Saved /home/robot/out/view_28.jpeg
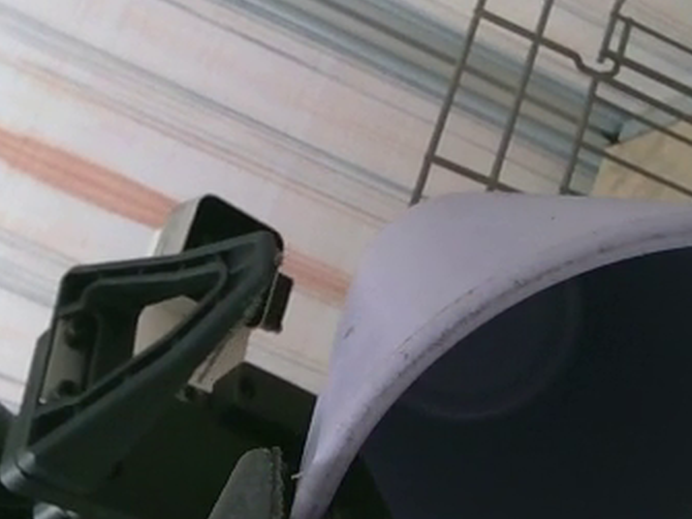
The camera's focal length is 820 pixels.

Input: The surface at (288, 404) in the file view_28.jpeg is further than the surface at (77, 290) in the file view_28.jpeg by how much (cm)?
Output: 4.2
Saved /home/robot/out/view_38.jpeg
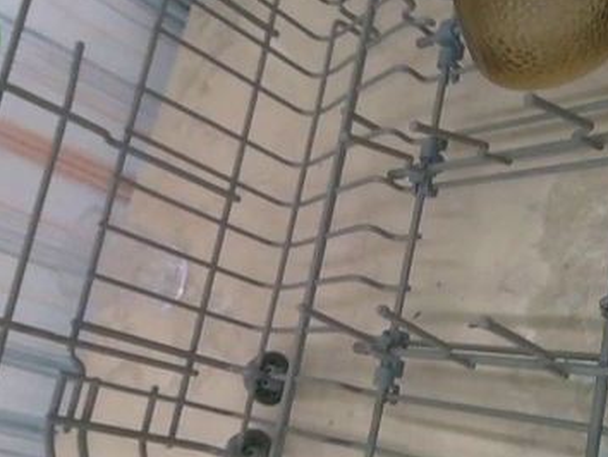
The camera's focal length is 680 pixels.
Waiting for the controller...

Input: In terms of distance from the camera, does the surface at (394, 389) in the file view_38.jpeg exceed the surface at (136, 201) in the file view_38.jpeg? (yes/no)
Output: no
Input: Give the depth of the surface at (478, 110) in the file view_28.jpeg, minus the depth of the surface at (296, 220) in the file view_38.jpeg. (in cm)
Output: 31.9
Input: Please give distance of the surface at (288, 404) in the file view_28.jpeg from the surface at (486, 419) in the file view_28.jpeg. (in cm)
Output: 10.1
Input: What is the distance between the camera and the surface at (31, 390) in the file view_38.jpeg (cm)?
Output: 71.7
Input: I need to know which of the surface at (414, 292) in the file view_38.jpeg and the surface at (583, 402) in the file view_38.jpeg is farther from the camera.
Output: surface at (414, 292) in the file view_38.jpeg
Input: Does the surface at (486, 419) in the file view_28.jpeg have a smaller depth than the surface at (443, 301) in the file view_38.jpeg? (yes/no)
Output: yes
